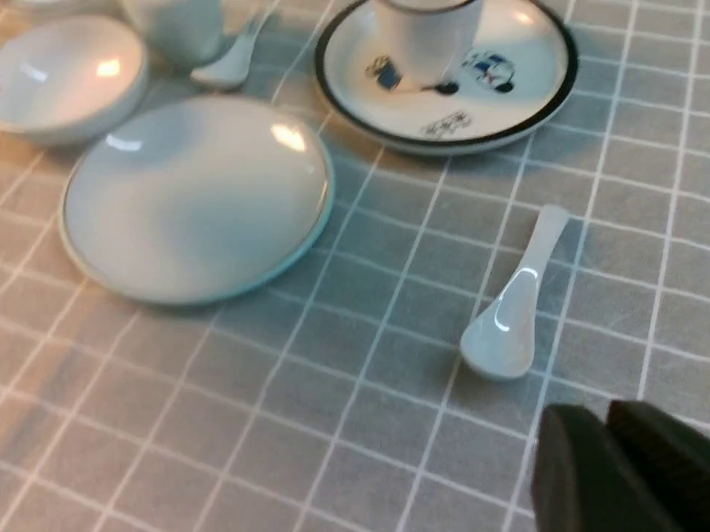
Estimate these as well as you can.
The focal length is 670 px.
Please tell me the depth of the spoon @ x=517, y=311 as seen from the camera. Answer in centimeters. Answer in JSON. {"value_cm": 38.2}
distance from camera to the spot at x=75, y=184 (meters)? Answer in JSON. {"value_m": 0.448}
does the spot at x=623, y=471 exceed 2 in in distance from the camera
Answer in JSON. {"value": true}
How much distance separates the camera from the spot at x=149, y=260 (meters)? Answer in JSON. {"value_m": 0.416}
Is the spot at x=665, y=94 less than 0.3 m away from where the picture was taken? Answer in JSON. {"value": false}
